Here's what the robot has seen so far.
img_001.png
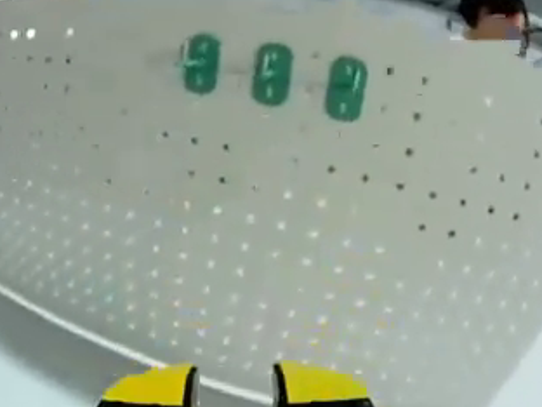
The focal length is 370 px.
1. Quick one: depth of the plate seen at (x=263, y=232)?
approximately 285 mm
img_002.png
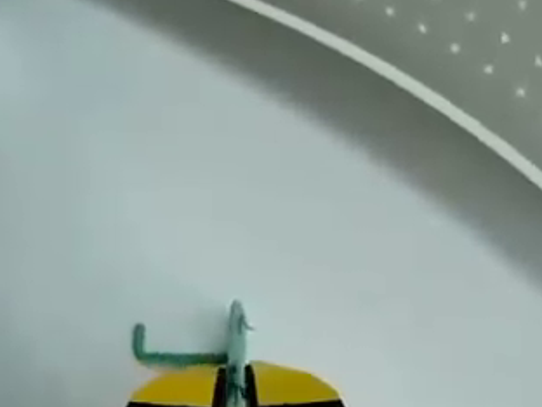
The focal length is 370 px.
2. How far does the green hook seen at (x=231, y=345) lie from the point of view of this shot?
approximately 133 mm
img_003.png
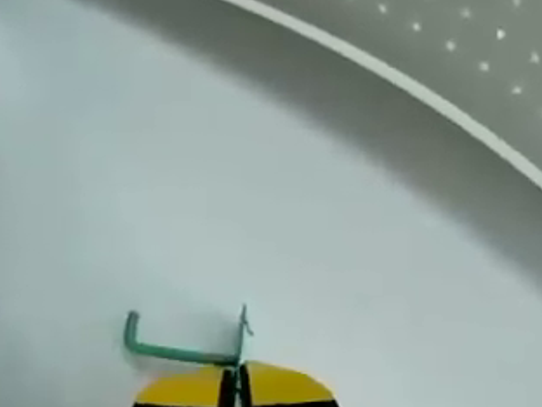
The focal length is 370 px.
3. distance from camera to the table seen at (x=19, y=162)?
approximately 168 mm
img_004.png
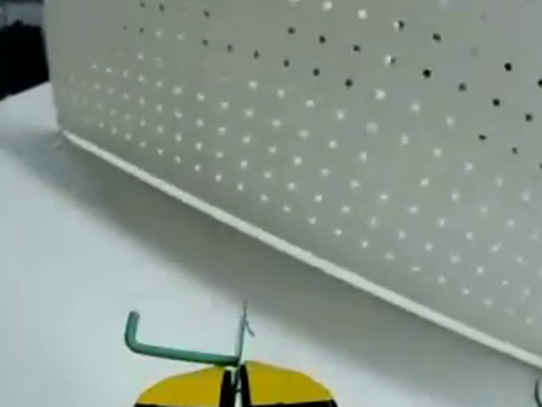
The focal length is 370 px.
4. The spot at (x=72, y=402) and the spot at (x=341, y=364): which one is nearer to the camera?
the spot at (x=72, y=402)
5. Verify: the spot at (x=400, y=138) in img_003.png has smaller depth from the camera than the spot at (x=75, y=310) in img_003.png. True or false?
false
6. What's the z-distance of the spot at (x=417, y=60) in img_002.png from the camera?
approximately 230 mm
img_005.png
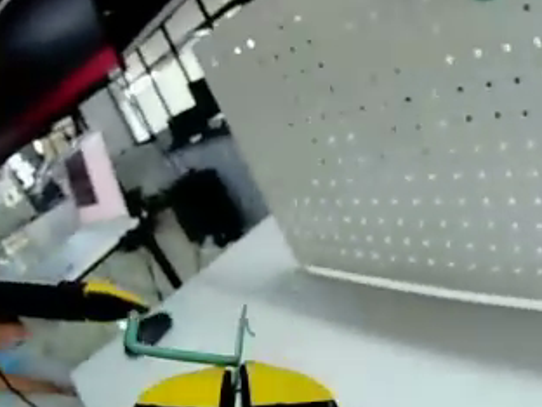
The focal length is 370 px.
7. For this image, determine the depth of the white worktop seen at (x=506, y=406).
approximately 230 mm
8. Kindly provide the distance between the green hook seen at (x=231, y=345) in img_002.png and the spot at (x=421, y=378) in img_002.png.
approximately 82 mm
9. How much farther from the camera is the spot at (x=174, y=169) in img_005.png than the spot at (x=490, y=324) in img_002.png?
2881 mm
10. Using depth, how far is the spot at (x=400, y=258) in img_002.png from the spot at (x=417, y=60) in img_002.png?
approximately 145 mm
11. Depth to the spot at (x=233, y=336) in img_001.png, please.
approximately 327 mm
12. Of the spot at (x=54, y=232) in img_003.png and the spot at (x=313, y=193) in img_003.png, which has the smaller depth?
the spot at (x=54, y=232) in img_003.png
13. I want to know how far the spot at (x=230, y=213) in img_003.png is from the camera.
approximately 169 mm
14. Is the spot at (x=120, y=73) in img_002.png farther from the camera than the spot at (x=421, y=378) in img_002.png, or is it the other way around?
the spot at (x=120, y=73) in img_002.png
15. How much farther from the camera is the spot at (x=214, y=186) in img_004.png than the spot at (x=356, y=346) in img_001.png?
65 mm
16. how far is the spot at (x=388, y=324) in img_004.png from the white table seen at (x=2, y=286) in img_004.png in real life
approximately 353 mm
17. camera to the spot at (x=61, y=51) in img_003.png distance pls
approximately 229 mm
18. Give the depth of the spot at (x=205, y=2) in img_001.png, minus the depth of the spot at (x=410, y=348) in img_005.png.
-112 mm
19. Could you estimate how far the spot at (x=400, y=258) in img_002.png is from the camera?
approximately 168 mm
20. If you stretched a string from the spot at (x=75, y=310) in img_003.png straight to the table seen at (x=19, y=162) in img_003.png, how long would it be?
approximately 96 mm
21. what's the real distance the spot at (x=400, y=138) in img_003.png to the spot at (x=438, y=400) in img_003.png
approximately 150 mm
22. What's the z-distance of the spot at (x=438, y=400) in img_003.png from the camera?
approximately 130 mm
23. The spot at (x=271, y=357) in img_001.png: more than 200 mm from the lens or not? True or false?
true
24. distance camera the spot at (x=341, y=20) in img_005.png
approximately 295 mm
